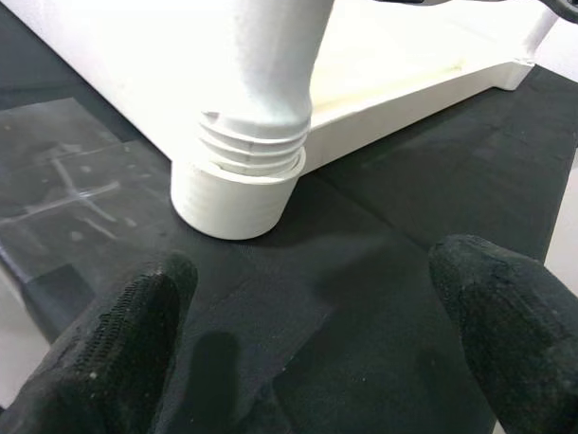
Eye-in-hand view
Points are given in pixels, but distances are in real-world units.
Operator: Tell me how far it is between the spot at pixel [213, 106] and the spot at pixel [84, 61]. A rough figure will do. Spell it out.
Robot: One hundred thirty-three millimetres.
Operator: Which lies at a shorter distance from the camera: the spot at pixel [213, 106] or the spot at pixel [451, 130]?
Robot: The spot at pixel [213, 106].
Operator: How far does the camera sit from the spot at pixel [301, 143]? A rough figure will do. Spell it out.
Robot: One hundred forty-nine millimetres.
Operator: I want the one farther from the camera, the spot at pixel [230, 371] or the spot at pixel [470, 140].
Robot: The spot at pixel [470, 140].
